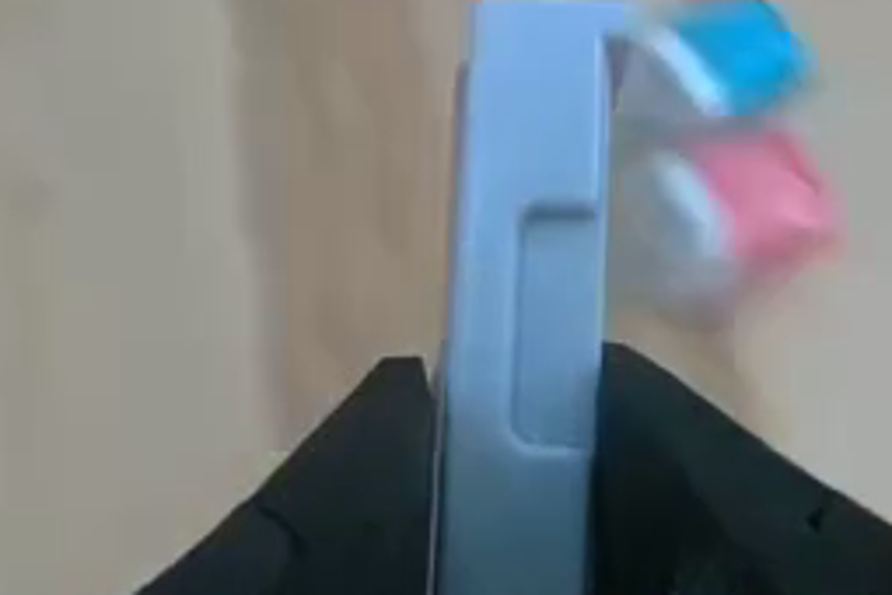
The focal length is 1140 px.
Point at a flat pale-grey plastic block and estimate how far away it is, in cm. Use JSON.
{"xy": [529, 309], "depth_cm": 9.7}
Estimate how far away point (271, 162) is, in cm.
25.4
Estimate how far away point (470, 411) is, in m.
0.09
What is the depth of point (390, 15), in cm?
27.8
